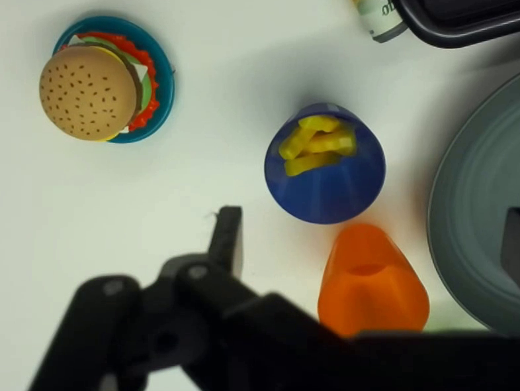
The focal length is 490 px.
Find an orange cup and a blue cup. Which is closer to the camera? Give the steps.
Orange cup: at (370, 285), depth ≈ 41.8 cm
Blue cup: at (332, 193), depth ≈ 35.6 cm
Compare the depths: 35.6 < 41.8
Closer to the camera: blue cup
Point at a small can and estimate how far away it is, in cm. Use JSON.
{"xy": [375, 0], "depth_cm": 32.3}
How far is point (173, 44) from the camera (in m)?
0.372
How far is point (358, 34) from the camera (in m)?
0.357
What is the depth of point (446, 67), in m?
0.361
